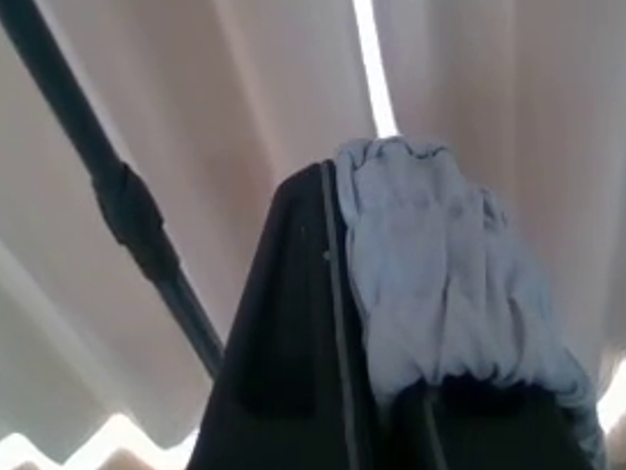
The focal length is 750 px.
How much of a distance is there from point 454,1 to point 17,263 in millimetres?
533

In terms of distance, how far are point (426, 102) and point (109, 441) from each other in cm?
91.6

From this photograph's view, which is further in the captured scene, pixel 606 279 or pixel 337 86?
pixel 606 279

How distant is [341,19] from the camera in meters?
0.53

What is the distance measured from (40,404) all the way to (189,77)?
27.34 inches

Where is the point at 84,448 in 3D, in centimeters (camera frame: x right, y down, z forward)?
(-38.7, 35.8, 125.1)

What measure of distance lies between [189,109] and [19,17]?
315 millimetres

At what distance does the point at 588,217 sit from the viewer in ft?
2.43

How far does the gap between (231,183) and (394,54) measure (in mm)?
242

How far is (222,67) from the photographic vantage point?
24.69 inches

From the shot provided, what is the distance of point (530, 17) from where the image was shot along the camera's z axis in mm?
585

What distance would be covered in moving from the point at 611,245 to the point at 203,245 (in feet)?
1.36

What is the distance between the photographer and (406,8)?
1.664 ft

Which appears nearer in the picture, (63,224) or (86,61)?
(86,61)

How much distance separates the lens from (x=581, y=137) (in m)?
0.65

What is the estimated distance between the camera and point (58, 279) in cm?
83.0

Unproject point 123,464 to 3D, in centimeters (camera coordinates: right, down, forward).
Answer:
(-31.4, 37.6, 122.6)

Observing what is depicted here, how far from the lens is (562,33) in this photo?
578 millimetres

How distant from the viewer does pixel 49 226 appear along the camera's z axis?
752mm

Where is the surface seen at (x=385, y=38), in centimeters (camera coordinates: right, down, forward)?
(5.1, -14.2, 53.4)
